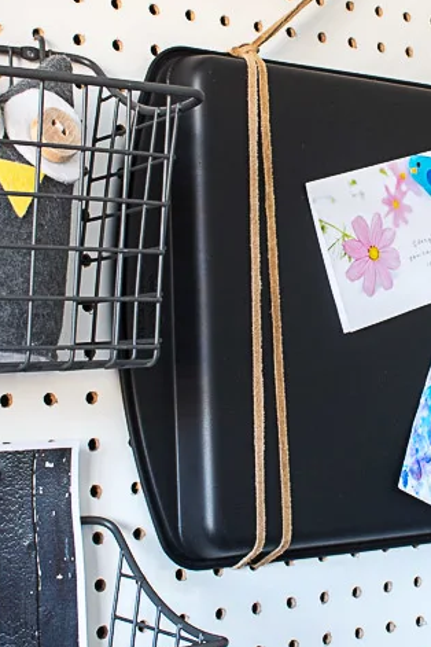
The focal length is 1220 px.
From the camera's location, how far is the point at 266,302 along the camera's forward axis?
32.3 inches

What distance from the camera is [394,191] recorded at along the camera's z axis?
0.91 meters

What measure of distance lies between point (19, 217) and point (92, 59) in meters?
0.23

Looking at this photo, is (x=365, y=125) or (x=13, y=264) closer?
(x=13, y=264)

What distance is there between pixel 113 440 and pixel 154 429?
3 centimetres

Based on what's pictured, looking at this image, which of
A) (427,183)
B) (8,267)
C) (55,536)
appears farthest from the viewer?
(427,183)

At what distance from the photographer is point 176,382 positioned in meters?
0.80

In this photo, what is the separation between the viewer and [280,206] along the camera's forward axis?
83 cm

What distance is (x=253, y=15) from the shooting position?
924mm

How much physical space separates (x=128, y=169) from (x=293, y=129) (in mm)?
185

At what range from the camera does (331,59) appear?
0.97 m

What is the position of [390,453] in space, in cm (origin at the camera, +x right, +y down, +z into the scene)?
(13, 9, 87)

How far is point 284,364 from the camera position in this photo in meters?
0.83

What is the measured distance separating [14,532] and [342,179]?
13.3 inches

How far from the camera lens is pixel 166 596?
83 cm

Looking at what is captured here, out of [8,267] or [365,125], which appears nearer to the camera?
[8,267]

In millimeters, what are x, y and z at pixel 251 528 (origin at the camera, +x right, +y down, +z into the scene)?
(24, 133, 791)

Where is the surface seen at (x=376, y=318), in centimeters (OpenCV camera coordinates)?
(12, 0, 88)

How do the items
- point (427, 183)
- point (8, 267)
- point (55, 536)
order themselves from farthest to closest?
point (427, 183) > point (55, 536) > point (8, 267)

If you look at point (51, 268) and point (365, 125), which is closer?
point (51, 268)

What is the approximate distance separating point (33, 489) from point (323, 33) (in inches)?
17.1

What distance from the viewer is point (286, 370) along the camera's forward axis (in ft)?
2.71

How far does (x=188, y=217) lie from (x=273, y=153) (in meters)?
0.08
